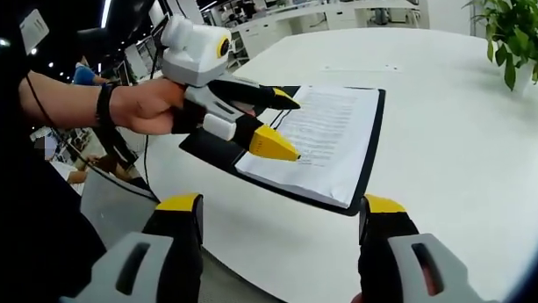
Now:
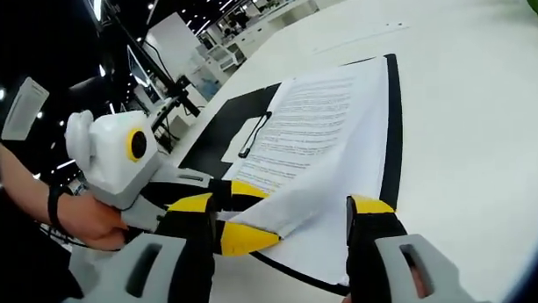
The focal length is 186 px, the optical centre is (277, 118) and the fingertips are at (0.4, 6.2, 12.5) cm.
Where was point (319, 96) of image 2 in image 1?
[329, 105]
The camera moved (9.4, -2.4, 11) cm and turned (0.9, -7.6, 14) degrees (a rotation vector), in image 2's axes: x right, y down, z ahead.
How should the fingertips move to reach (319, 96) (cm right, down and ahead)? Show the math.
Match in image 1: (329, 105)
Lens distortion: small
Corrected for the turn = (329, 105) rotated by (-0.9, 7.6, -14) degrees = (352, 92)
Parallax in x = 352 - 319 = 33 px
Pixels from centre = 352 - 277 = 75 px
Depth = (focal length * move right - pixels from centre * move ahead) / parallax = (186 * 9.4 - 75 * 11) / 33 = (1748.4 - 825) / 33 = 923.4 / 33 = 28.0 cm
Right of the camera ~ 6.6 cm
Down from the camera ~ -3.4 cm
From the fingertips = (right, down, depth) - fingertips = (6.6, -3.4, 28.0) - (0.4, 6.2, 12.5) = (6.2, -9.6, 15.5) cm
Between the fingers? no
